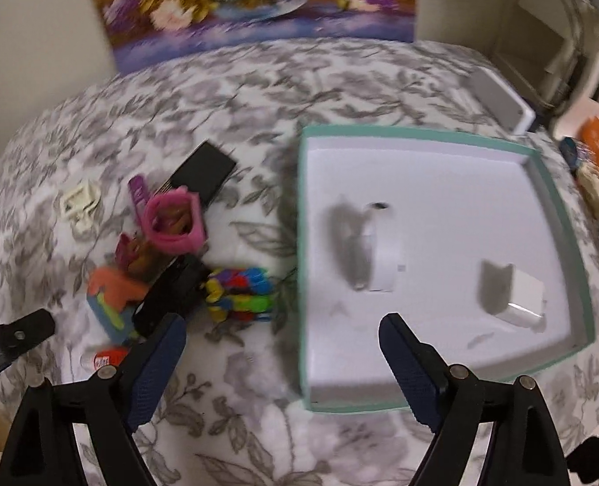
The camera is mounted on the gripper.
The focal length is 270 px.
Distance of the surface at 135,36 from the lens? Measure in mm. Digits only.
337
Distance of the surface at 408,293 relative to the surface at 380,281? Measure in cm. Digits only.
4.3
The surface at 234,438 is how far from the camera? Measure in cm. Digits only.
15.6
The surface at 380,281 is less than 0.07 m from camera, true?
no
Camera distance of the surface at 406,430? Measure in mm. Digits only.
152
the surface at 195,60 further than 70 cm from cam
no
